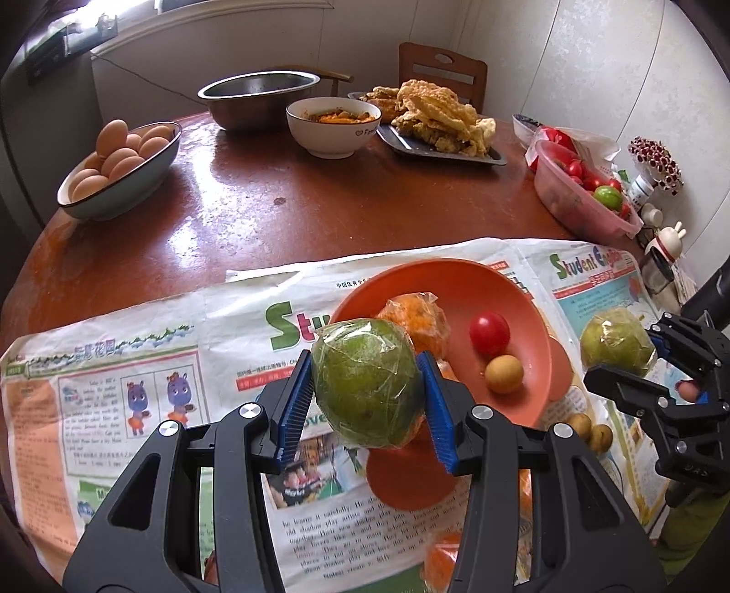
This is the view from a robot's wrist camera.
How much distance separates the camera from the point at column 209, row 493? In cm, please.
10.8

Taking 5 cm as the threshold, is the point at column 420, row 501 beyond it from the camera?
yes

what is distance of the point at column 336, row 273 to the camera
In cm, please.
20.2

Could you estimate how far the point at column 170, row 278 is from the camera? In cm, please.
18.5

